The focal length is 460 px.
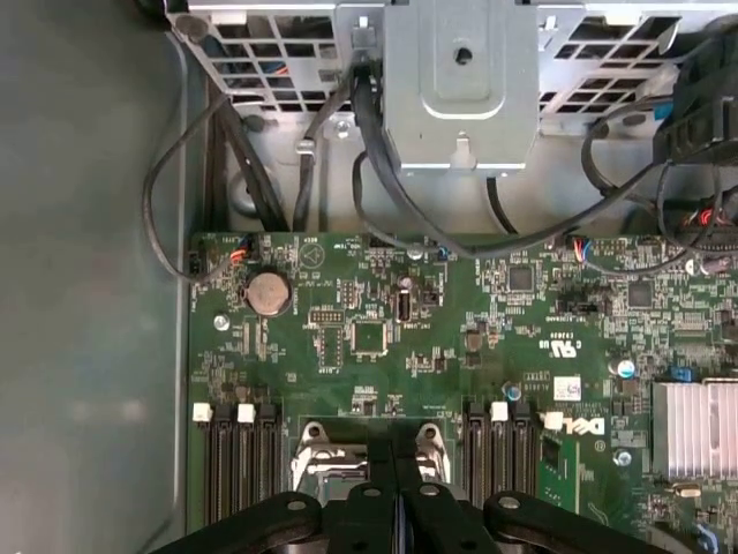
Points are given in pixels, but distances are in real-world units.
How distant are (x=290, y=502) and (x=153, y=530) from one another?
123 millimetres

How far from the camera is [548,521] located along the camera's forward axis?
101 millimetres

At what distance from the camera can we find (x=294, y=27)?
0.159 m

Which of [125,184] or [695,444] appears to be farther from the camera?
[695,444]

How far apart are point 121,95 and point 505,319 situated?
189mm

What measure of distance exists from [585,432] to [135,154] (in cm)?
23.5

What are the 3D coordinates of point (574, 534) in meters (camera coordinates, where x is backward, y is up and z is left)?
(-0.095, -0.053, -0.044)

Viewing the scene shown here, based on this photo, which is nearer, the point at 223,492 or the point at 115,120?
the point at 115,120

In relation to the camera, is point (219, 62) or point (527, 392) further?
point (527, 392)

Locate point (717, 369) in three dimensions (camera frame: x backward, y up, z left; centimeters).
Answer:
(-21.9, -4.2, -17.0)

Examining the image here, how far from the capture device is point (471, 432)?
215 millimetres

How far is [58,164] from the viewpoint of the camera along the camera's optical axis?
0.440 feet

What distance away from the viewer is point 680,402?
0.207 meters

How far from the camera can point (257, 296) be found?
0.218 metres

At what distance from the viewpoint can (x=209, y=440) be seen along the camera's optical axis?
0.718 ft

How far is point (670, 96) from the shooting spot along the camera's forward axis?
7.98 inches

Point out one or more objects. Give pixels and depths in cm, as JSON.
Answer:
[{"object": "finned heatsink", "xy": [694, 426], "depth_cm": 20.8}, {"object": "silver drive cage", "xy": [462, 80], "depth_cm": 14.3}, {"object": "coin battery", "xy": [268, 292], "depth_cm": 21.8}]
